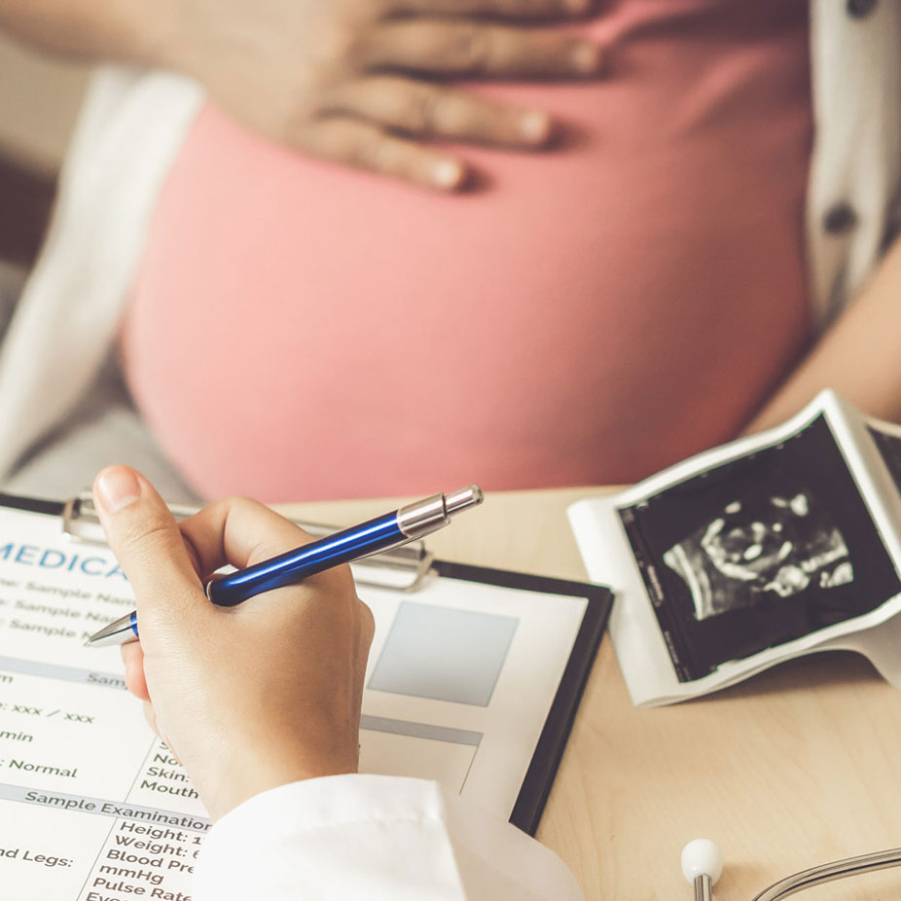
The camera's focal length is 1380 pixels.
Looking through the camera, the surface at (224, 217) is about 606 millimetres away.
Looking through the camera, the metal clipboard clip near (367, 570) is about 487 millimetres away.
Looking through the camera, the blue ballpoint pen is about 406 millimetres away.
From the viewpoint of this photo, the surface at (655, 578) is 482 millimetres away.
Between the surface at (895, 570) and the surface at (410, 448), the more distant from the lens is the surface at (410, 448).
